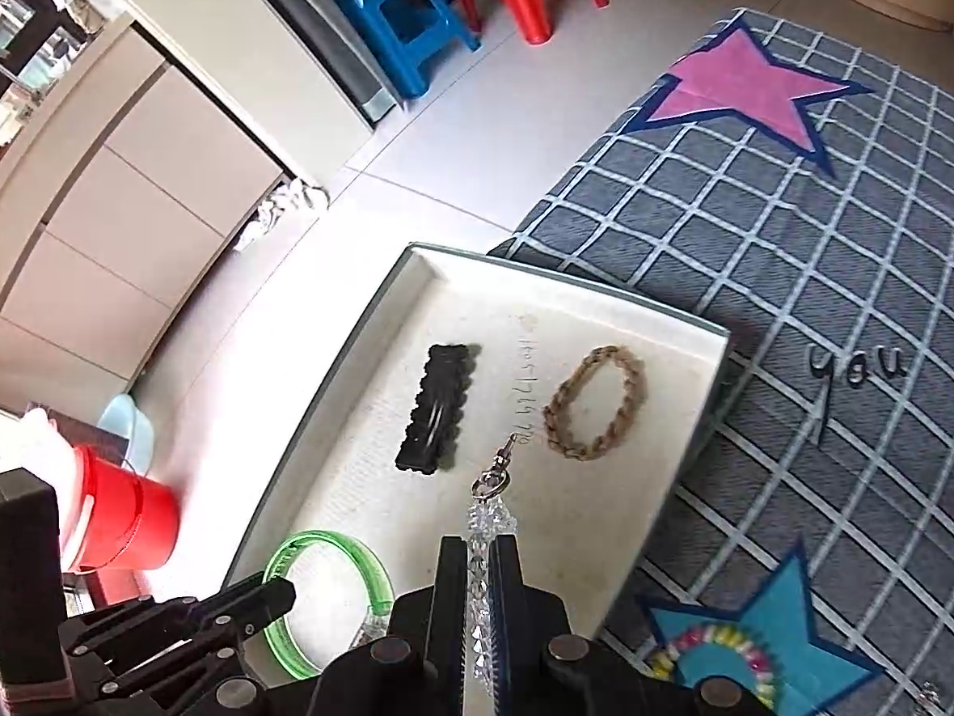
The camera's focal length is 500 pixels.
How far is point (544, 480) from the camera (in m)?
0.254
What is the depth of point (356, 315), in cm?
110.1
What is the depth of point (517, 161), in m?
1.078
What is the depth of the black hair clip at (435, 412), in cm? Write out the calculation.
True span ≈ 7.8 cm
Edge pixels: (418, 472), (457, 344)
Apparent span = sqrt((457 - 418)^2 + (472 - 344)^2) = 134 px
Depth = focal length * true span / apparent span = 500 * 7.8 / 134 = 29.1 cm
